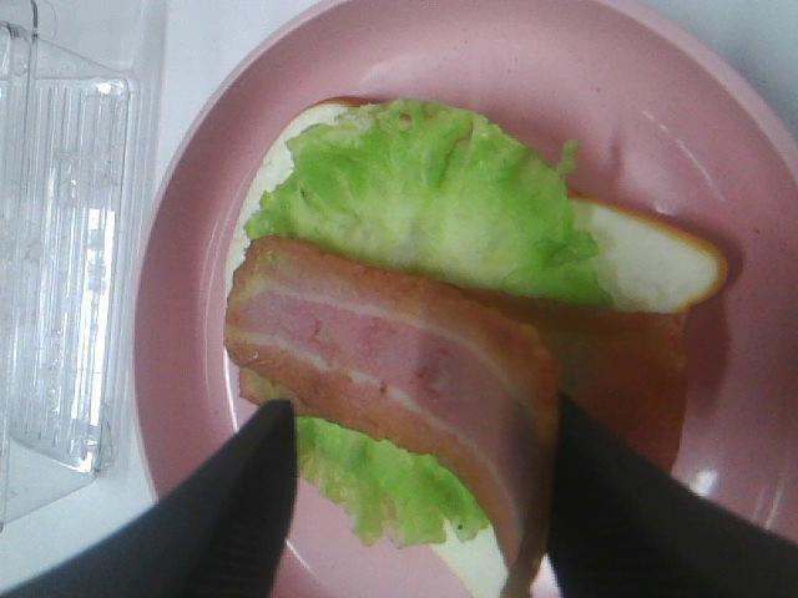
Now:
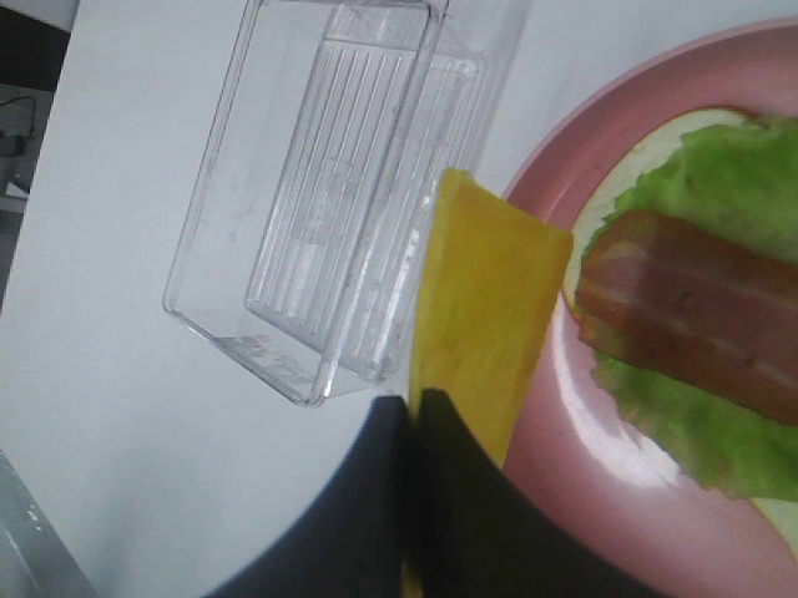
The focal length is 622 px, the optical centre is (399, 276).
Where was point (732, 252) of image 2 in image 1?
[353, 268]
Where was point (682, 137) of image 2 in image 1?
[287, 145]
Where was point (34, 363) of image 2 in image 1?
out of view
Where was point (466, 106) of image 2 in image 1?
[127, 134]
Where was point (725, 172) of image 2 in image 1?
[333, 179]
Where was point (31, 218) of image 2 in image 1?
out of view
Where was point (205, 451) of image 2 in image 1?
out of view
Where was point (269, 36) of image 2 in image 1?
out of view
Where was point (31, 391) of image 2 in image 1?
out of view
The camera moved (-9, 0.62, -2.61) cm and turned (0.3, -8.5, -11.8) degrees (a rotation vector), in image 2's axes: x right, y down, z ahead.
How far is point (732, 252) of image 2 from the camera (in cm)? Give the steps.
Same point in image 1: (353, 268)
Lens distortion: small
Without the rotation = (353, 268) rotated by (-0.3, 8.5, 11.8) degrees = (447, 271)
Disparity in x = 447 - 732 = -285 px
Pixels from centre = 447 - 399 = 48 px
Depth = (focal length * move right - pixels from centre * move ahead) / disparity = (622 * (-9) - 48 * (-2.61)) / (-285) = (-5598 - (-125.28)) / (-285) = -5472.72 / (-285) = 19.2 cm
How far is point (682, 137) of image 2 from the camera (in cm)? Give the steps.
Same point in image 1: (287, 145)
Lens distortion: small
Without the rotation = (287, 145) rotated by (-0.3, 8.5, 11.8) degrees = (408, 139)
Disparity in x = 408 - 682 = -274 px
Pixels from centre = 408 - 399 = 9 px
Depth = (focal length * move right - pixels from centre * move ahead) / disparity = (622 * (-9) - 9 * (-2.61)) / (-274) = (-5598 - (-23.49)) / (-274) = -5574.51 / (-274) = 20.3 cm
